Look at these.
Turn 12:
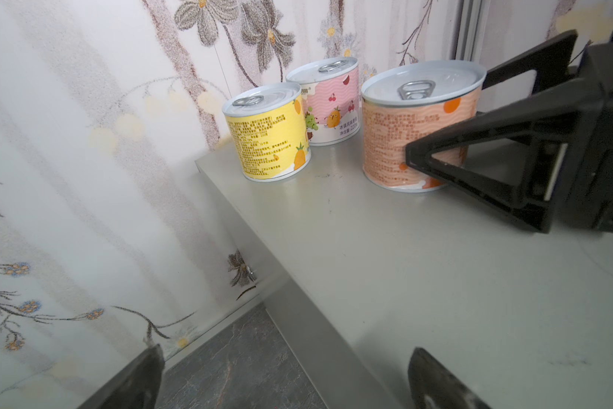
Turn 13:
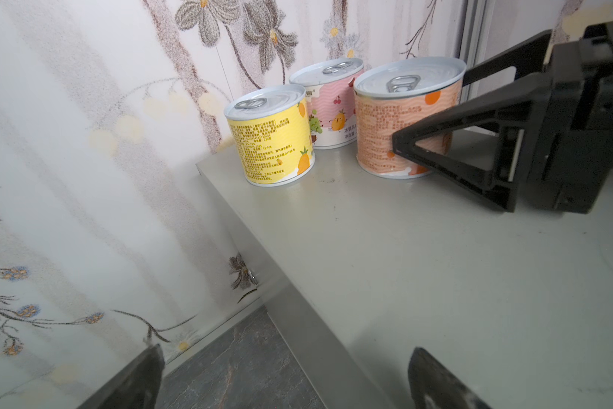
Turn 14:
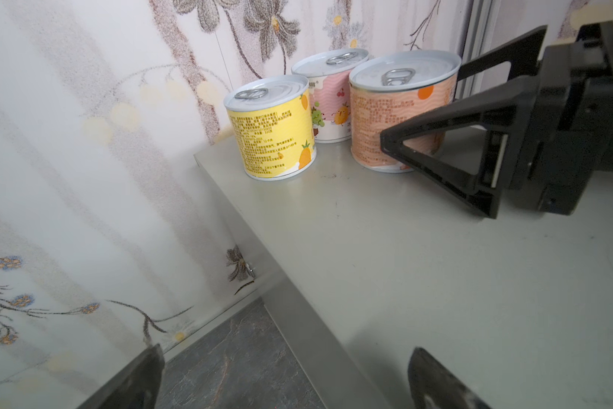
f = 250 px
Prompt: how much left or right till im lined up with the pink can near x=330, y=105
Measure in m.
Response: Right 0.05 metres

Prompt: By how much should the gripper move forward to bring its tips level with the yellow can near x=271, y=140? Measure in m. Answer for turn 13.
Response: 0.15 metres

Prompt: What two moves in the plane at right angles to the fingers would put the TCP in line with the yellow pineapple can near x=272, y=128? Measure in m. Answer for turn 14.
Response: Left 0.01 metres and up 0.06 metres

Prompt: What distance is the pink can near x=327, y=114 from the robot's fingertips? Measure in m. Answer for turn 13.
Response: 0.21 metres

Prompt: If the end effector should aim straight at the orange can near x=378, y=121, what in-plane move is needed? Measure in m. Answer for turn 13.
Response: Right 0.07 metres and up 0.06 metres

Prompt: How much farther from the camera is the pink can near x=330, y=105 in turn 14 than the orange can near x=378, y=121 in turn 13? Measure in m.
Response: 0.05 metres

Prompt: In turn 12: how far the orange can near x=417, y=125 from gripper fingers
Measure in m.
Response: 0.14 metres

